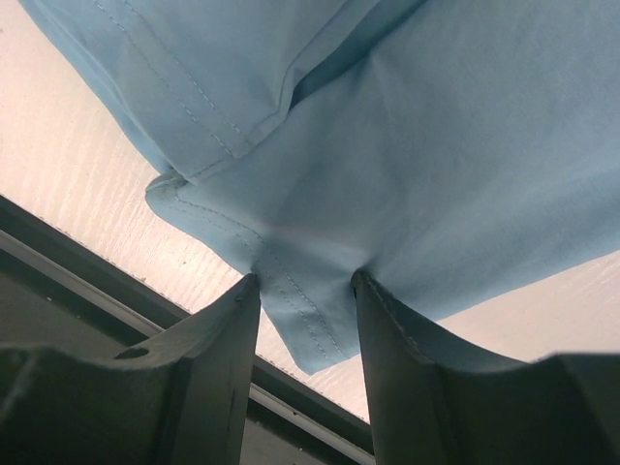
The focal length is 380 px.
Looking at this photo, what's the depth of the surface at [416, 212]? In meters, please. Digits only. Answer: 0.127
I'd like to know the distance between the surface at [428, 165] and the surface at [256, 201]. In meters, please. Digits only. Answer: 0.057
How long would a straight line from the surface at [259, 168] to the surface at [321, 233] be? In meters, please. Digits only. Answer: 0.031
